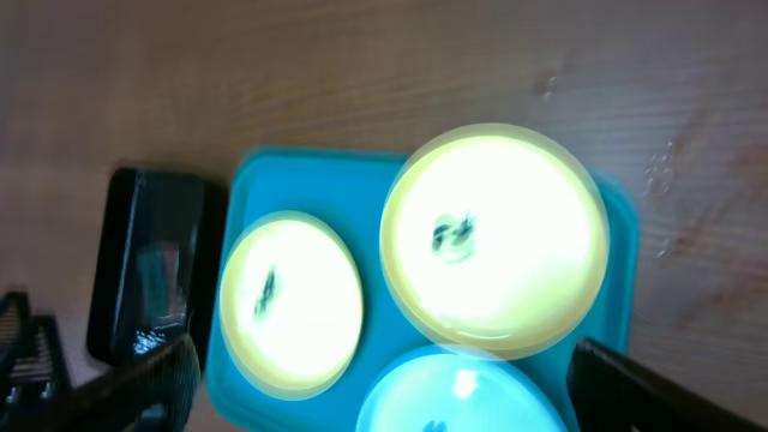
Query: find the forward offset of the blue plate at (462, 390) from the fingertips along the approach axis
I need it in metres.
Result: 0.177m
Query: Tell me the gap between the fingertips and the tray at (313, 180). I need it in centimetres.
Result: 35.7cm
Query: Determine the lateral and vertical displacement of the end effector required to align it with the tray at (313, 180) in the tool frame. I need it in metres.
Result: 0.077m left / 0.076m down
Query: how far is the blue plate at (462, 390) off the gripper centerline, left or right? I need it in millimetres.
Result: 72mm right
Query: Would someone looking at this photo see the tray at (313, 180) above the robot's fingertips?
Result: yes
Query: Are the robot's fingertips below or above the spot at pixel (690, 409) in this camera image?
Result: above
